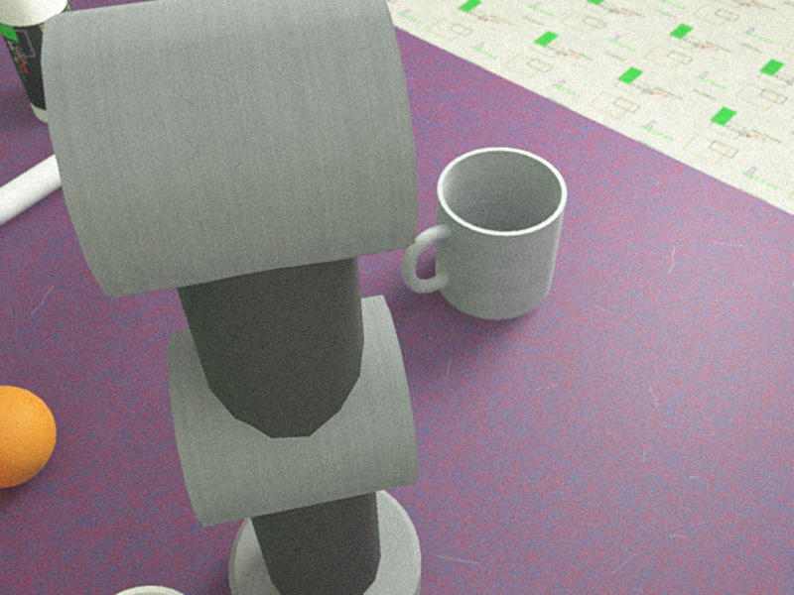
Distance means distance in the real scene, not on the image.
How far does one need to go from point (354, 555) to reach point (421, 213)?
353 mm

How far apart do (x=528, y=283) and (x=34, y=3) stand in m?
0.471

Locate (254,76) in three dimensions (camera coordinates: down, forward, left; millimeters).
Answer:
(-57, 224, 37)

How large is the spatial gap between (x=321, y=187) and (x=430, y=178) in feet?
1.734

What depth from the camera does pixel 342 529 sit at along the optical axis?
408 mm

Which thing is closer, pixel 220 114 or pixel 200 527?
pixel 220 114

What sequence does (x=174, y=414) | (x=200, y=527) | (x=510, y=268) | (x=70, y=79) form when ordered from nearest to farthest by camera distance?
(x=70, y=79)
(x=174, y=414)
(x=200, y=527)
(x=510, y=268)

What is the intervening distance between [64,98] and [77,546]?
39.8 cm

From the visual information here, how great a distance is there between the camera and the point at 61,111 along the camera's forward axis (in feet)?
0.713

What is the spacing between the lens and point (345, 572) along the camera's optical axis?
44.5 cm

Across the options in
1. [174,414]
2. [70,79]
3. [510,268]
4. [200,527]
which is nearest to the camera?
[70,79]

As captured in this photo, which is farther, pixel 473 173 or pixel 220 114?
pixel 473 173

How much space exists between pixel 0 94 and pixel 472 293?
525 mm

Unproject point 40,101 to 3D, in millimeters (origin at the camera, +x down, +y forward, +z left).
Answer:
(-179, 794, 327)

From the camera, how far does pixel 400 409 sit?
1.118ft

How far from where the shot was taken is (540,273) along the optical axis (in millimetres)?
626

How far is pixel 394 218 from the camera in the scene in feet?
0.803

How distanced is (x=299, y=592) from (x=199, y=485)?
150 mm

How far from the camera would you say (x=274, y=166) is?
226mm

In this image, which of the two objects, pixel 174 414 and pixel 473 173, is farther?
pixel 473 173

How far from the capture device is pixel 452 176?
24.98 inches

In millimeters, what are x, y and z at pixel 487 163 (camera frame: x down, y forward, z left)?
(-100, 646, -68)

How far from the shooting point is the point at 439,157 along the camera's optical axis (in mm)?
771
